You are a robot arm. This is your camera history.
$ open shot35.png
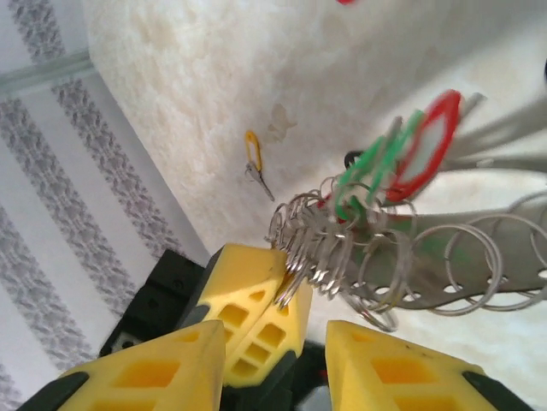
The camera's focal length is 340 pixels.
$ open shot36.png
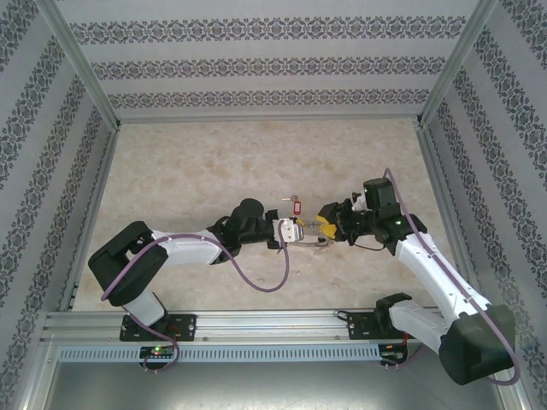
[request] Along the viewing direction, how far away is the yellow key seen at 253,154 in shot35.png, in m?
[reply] about 0.373 m
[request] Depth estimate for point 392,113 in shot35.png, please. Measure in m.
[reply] about 0.208 m
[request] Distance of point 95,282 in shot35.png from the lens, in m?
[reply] about 0.730 m
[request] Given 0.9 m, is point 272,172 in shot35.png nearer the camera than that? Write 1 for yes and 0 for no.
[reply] 1
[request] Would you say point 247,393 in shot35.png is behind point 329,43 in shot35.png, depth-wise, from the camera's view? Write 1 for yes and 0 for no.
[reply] 0
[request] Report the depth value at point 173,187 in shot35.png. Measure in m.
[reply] about 0.737 m
